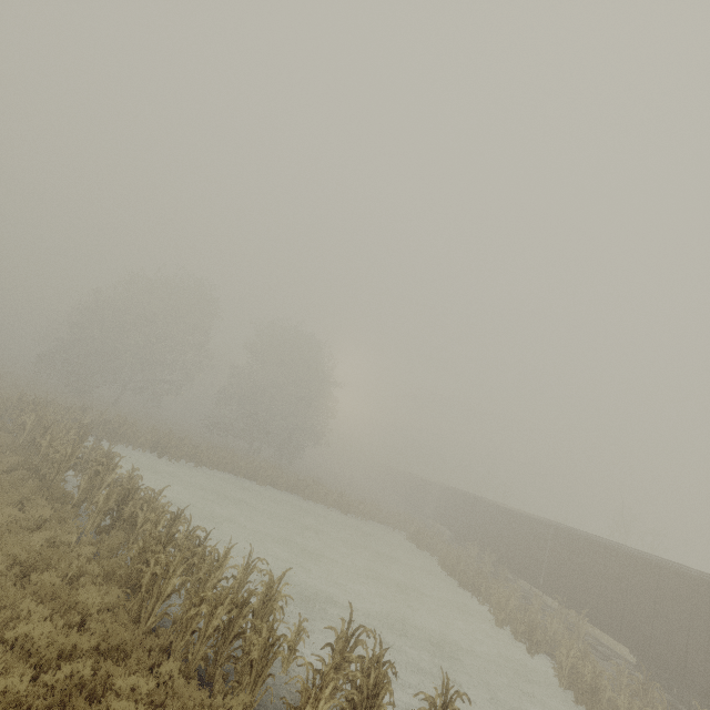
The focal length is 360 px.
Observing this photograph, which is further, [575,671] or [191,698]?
[575,671]

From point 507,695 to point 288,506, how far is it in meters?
19.5

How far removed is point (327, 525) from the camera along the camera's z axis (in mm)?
27172

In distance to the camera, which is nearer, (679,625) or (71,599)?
(71,599)

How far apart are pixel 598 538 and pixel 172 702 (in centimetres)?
2018

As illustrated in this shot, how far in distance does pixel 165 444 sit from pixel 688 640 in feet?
97.6

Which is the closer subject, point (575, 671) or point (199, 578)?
point (199, 578)

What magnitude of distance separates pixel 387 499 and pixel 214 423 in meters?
29.3

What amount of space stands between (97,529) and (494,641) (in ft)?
55.6

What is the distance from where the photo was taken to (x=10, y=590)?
6723mm

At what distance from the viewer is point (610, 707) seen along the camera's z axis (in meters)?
12.6

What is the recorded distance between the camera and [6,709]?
4.96 metres

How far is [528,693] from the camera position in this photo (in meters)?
12.3

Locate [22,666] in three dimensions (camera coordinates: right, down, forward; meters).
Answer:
(-5.13, 4.81, 5.48)

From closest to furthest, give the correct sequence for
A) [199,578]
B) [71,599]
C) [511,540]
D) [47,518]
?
[71,599]
[199,578]
[47,518]
[511,540]

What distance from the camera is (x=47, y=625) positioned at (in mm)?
6324

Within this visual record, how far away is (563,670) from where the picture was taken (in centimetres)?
1334

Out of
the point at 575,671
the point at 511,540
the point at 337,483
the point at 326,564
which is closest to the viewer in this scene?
the point at 575,671

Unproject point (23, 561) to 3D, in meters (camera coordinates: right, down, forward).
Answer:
(-7.28, 4.55, 7.81)
